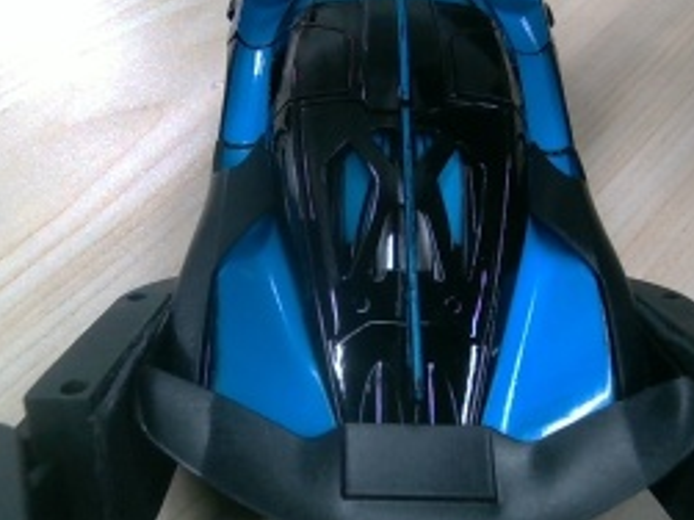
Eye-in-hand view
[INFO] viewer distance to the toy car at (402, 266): 0.07 metres
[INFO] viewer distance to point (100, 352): 0.07 metres
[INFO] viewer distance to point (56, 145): 0.13 metres
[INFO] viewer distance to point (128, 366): 0.07 metres
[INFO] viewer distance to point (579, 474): 0.07 metres
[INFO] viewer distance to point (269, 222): 0.08 metres
